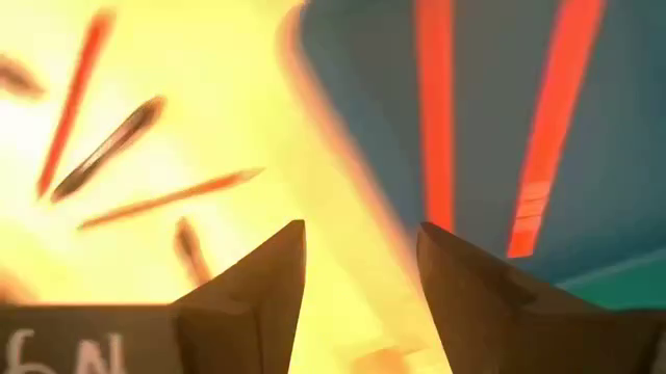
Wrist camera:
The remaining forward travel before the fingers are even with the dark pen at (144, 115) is 0.15 m.
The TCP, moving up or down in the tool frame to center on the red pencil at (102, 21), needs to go 0.08 m up.
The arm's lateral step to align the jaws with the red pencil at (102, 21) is 0.16 m left.
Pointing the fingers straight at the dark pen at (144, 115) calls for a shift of 0.15 m left and 0.02 m up.
